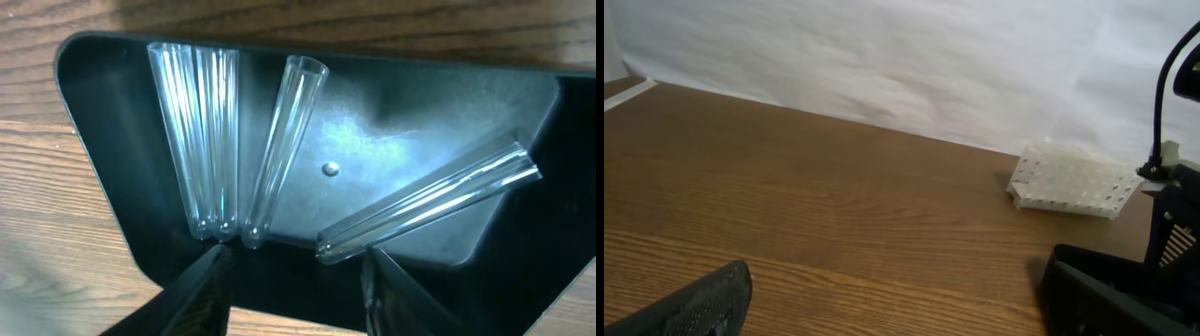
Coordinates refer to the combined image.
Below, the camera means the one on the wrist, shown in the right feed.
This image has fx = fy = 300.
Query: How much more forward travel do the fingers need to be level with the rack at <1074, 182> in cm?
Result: Still 34.2cm.
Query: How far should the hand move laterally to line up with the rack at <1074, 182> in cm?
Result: From here, 24.9cm right.
